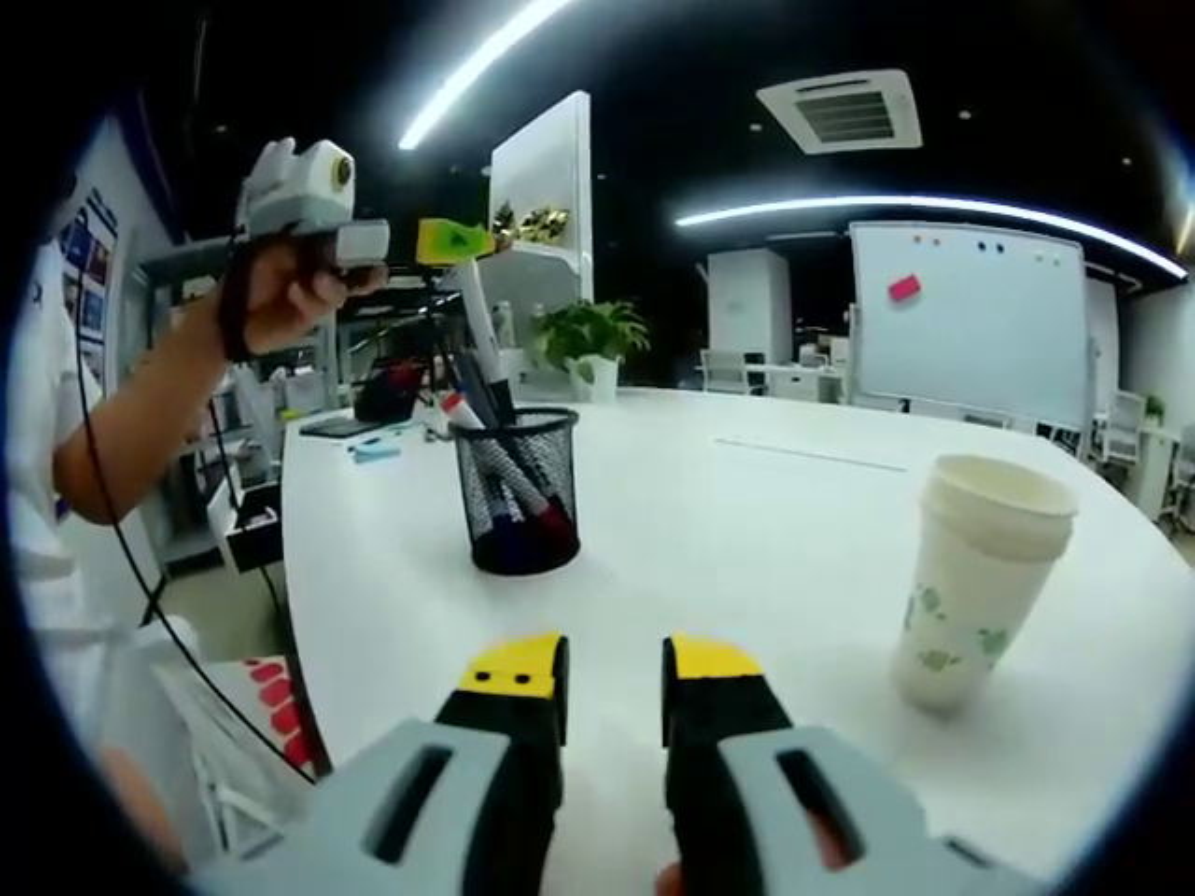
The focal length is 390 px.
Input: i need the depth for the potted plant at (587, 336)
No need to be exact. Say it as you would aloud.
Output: one hundred five centimetres
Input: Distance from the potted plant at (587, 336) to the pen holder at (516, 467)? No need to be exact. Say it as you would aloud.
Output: eighty-eight centimetres
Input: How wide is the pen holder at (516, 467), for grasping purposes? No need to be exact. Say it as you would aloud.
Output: seven centimetres
